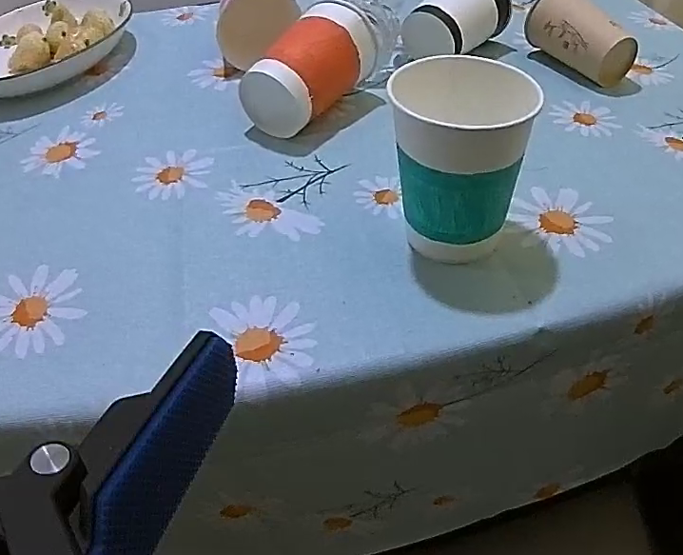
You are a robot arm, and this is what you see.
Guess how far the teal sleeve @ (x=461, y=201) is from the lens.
0.273 meters.
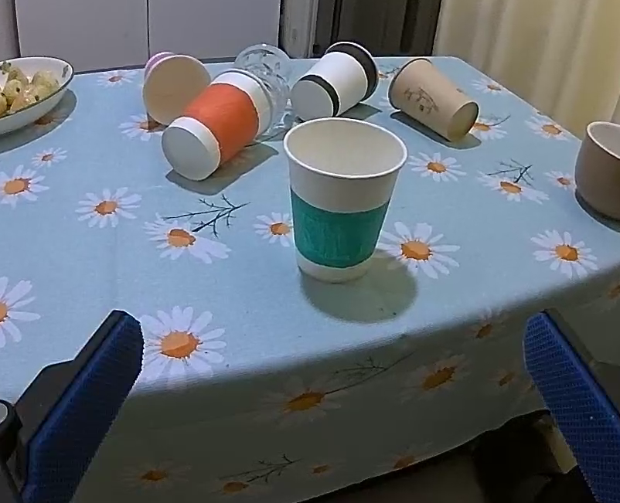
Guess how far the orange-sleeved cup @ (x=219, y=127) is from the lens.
0.380 meters.
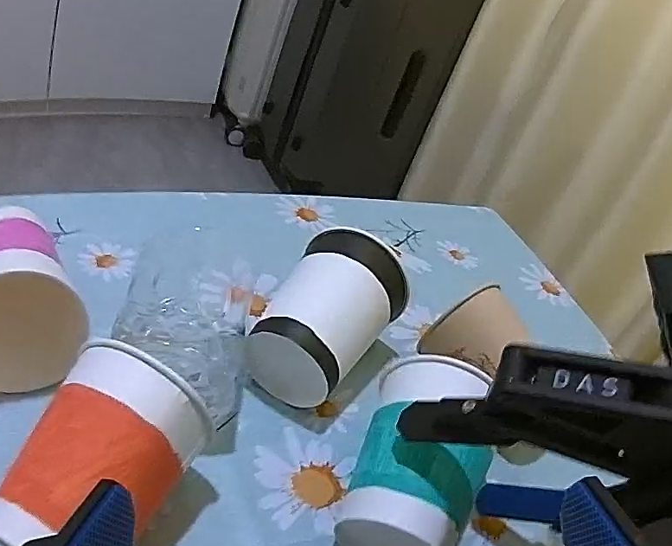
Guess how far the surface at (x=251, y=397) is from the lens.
0.292 meters.
